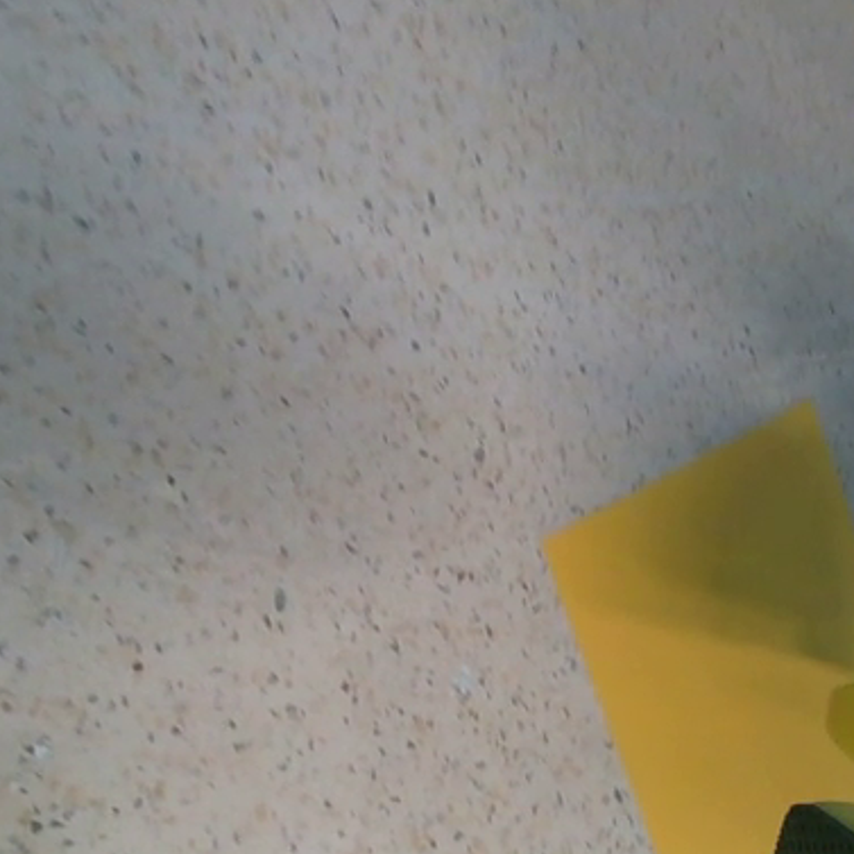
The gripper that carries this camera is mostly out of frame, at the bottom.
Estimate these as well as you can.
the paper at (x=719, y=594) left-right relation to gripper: right
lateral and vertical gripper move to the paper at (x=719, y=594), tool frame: right 5.4 inches and down 4.1 inches
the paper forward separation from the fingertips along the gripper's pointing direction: 8.5 inches
